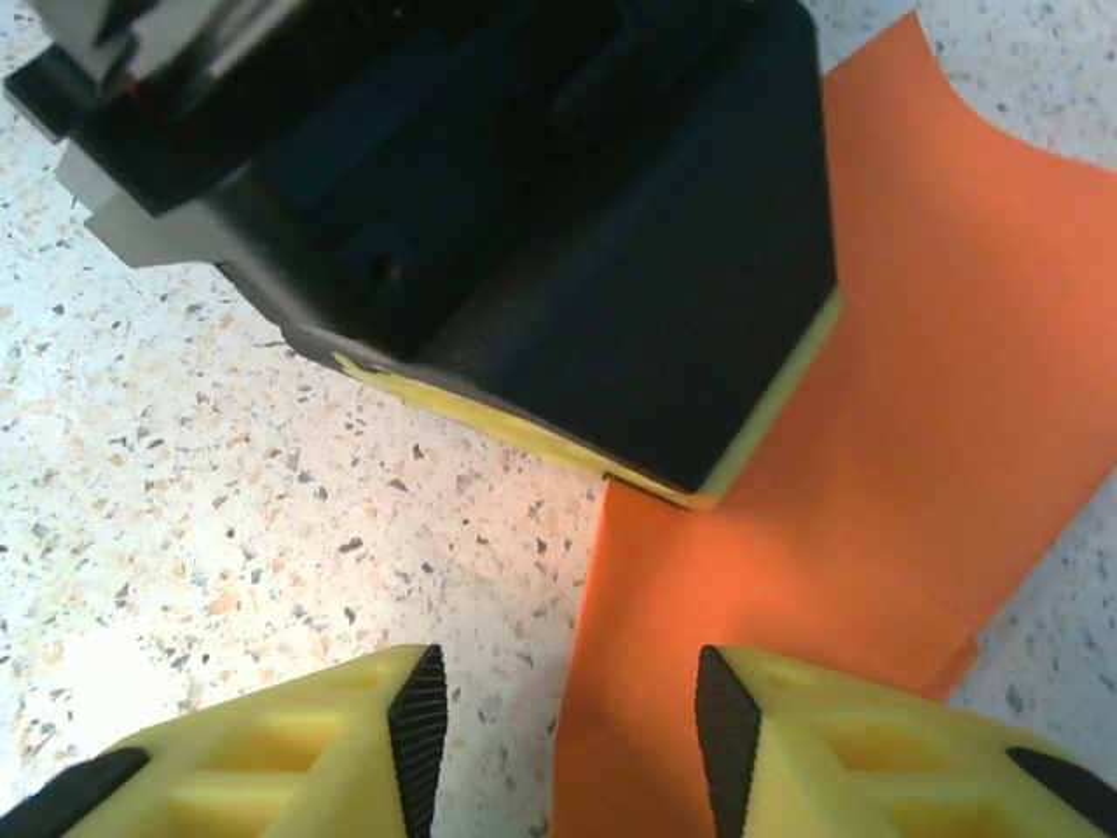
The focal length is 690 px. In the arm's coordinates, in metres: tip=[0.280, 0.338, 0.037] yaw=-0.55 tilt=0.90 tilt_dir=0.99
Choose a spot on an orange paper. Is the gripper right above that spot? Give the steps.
Orange paper: at (945, 437)
Where the gripper would land: (563, 693)
Gap right in the image ≈ 0.078 m
Gap up in the image ≈ 0.048 m
Image right, in the arm's axes = (cos(yaw), sin(yaw)) = (cos(-0.55), sin(-0.55)) = (0.853, -0.523)
Image up, in the arm's axes = (-sin(yaw), cos(yaw)) = (0.523, 0.853)
Move = gap right · image right + gap up · image up = 0.078 · (0.853, -0.523) + 0.048 · (0.523, 0.853) = (0.092, 0.000) m
Goal = tip + move = (0.280, 0.338) + (0.092, 0.000) = (0.372, 0.338) m
Distance to move = √(0.092² + 0.000²) = 0.092 m
Lined up (within 0.02 m)? 0.092 ≥ 0.02, so no
